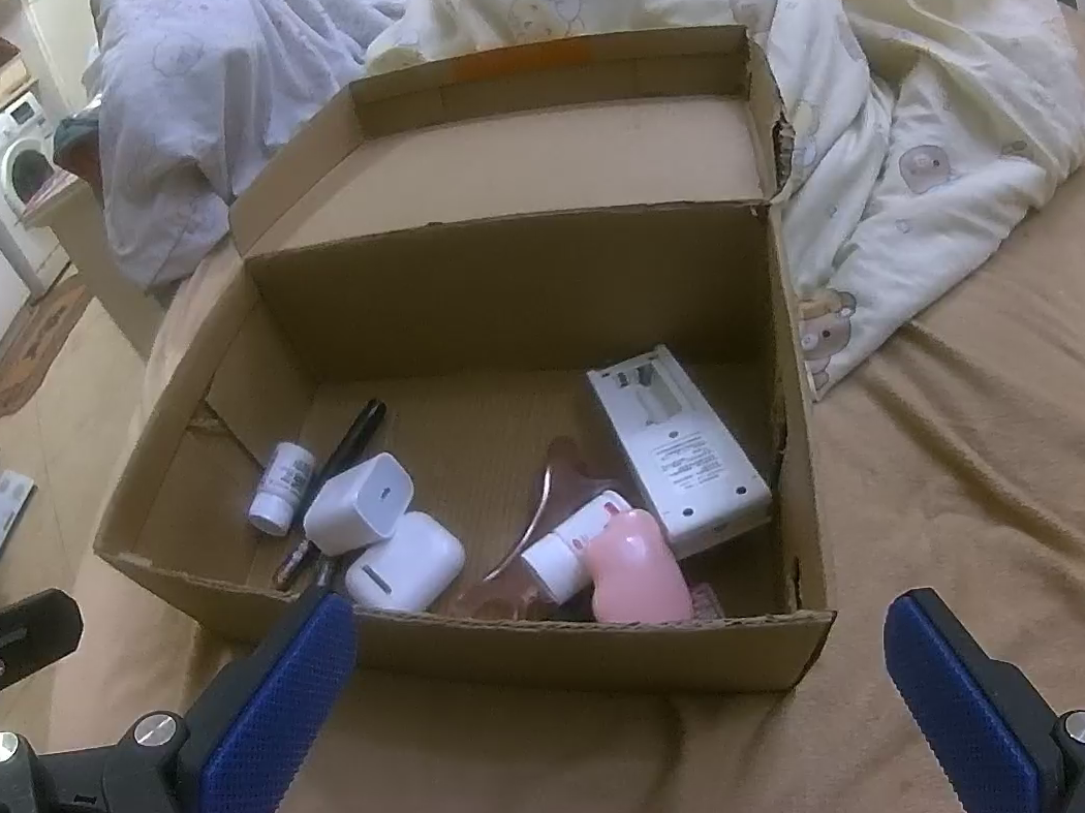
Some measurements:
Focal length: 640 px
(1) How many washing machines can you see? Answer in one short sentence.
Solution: I can see one washing machine.
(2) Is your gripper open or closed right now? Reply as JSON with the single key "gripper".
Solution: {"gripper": "open"}
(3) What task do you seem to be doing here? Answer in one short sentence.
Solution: I seem to be picking items out of a cardboard box or putting them into it.
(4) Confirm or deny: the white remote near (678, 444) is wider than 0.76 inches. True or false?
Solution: True
